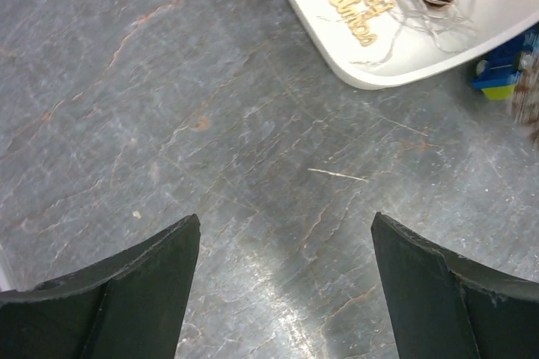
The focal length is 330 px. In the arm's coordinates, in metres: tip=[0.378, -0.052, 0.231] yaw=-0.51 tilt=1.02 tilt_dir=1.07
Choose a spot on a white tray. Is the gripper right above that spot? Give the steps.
White tray: at (502, 18)
Spot straight below the gripper: (291, 223)
Error right in the image ~ 0.250 m
Error up in the image ~ 0.238 m
Image right, in the arm's axes = (cos(yaw), sin(yaw)) = (cos(-0.51), sin(-0.51)) = (0.873, -0.488)
Image up, in the arm's axes = (-sin(yaw), cos(yaw)) = (0.488, 0.873)
Move = error right * image right + error up * image up = 0.250 * (0.873, -0.488) + 0.238 * (0.488, 0.873) = (0.334, 0.086) m
New position = tip + move = (0.378, -0.052) + (0.334, 0.086) = (0.712, 0.034) m
Length of the move = sqrt(0.334**2 + 0.086**2) = 0.345 m
Lined up (within 0.02 m)? 0.345 >= 0.02, so no
